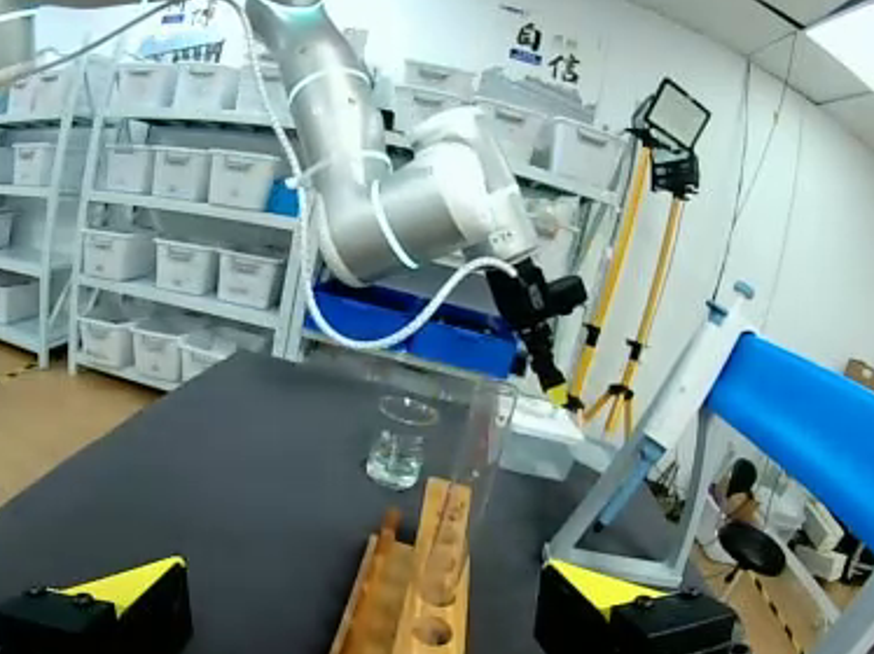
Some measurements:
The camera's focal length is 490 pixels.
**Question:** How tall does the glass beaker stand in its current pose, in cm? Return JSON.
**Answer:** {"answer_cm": 8.1}

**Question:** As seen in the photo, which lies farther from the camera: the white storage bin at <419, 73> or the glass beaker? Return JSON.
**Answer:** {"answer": "white storage bin"}

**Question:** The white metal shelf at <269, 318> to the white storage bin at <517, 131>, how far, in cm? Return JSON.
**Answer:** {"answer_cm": 127.3}

